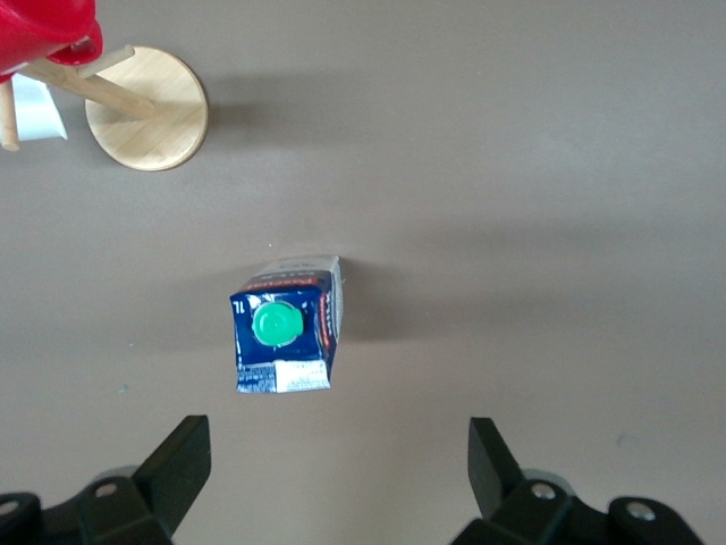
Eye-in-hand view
Q1. What's the grasp width for the green cap?
A1. For the green cap, the width is 36 mm.

